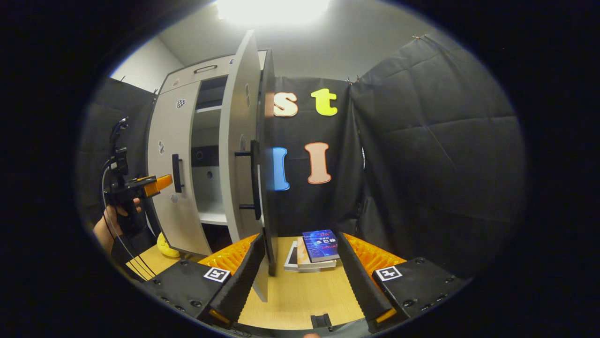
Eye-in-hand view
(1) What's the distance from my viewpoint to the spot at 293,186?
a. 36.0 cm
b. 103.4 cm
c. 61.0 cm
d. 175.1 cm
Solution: b
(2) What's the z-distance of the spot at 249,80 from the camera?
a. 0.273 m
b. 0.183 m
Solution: a
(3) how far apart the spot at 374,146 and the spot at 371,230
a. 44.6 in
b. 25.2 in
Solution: b
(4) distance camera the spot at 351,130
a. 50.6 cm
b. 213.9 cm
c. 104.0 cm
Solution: c
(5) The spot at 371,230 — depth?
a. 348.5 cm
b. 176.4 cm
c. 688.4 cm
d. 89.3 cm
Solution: d
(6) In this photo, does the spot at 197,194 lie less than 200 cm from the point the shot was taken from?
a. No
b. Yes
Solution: b
